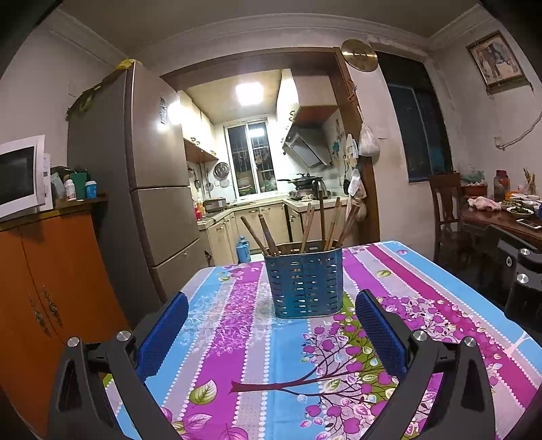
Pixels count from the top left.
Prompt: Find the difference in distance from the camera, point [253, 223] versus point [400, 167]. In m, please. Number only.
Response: 1.84

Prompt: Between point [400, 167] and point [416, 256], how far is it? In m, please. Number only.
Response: 1.21

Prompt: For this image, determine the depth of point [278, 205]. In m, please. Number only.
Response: 3.15

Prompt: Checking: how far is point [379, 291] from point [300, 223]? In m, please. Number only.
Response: 1.38

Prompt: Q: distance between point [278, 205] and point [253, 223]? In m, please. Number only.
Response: 0.49

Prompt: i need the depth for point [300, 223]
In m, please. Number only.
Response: 1.79

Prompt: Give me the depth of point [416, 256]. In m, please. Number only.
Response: 0.54

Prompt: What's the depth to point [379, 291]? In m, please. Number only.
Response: 0.42

